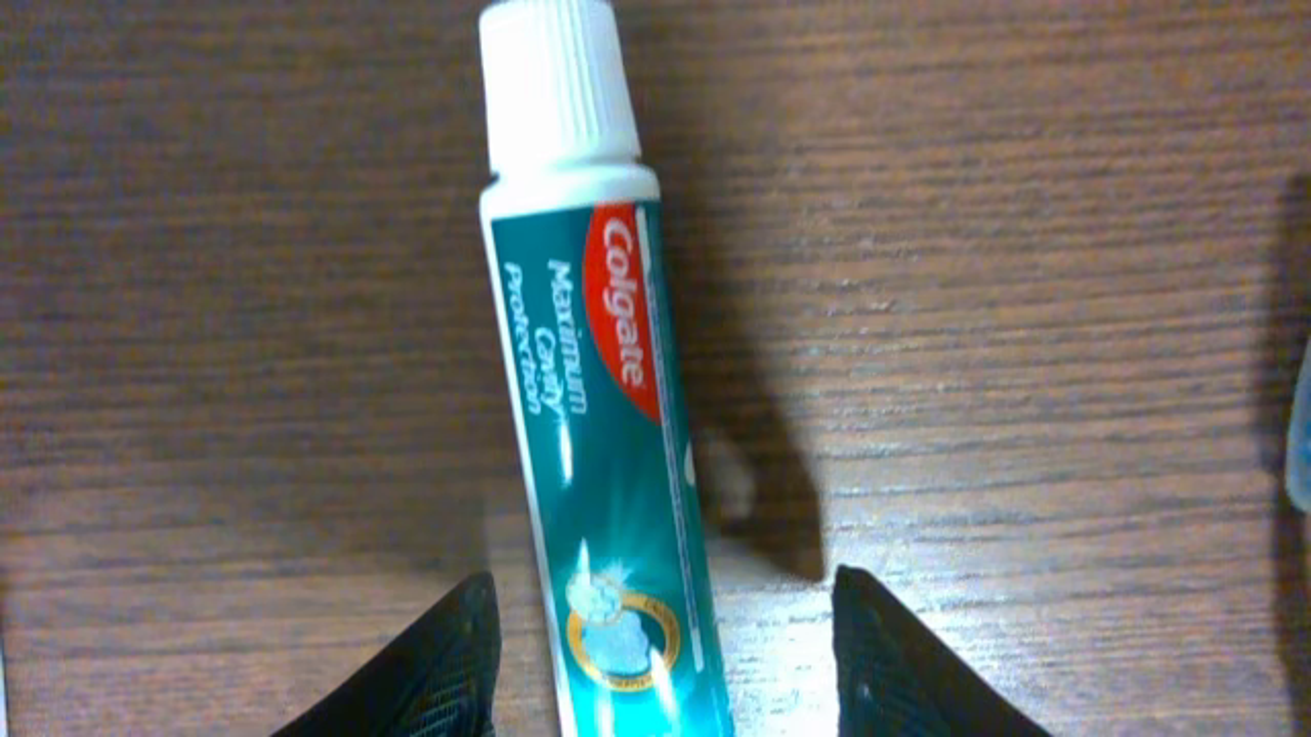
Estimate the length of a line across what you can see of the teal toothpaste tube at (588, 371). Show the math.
Physical span ≈ 2.0 cm
Edges: (508, 382), (676, 360)
Apparent span = √((676 − 508)² + (382 − 360)²) = 169 px
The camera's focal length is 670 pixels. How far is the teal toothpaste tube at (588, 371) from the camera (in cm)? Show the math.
Distance = focal length × physical span / apparent span = 670 × 2.0 / 169 = 7.9 cm
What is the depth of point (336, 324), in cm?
9.7
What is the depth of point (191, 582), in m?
0.104
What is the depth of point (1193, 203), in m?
0.096
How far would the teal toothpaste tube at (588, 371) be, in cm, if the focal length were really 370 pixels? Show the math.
Distance = focal length × physical span / apparent span = 370 × 2.0 / 169 = 4.4 cm
